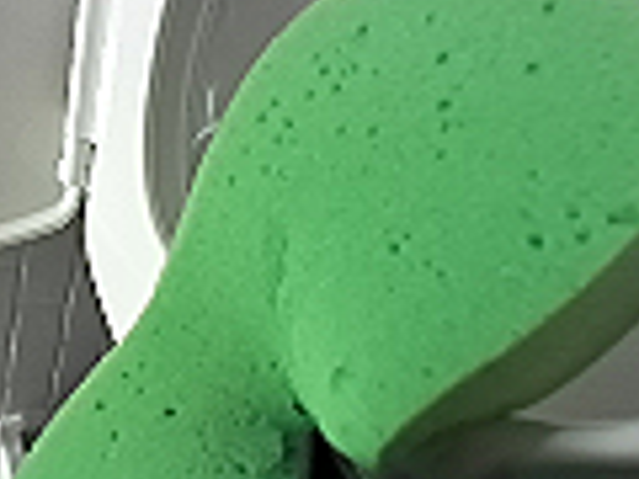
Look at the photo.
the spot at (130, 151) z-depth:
323mm
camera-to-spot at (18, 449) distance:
742mm
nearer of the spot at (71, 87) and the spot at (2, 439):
the spot at (71, 87)
